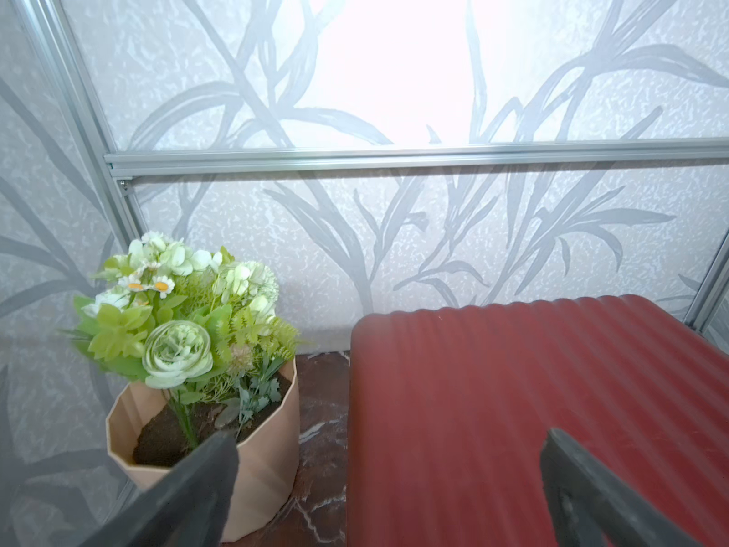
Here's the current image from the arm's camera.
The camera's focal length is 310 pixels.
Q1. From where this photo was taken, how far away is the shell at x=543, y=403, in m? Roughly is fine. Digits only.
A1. 0.25

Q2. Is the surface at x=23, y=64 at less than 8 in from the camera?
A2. No.

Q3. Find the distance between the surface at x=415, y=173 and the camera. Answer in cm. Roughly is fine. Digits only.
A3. 55

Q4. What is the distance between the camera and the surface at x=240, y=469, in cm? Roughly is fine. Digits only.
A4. 32

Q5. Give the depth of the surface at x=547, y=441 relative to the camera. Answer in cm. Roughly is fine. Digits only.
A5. 9

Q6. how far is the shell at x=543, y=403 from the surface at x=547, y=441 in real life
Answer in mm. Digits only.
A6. 203

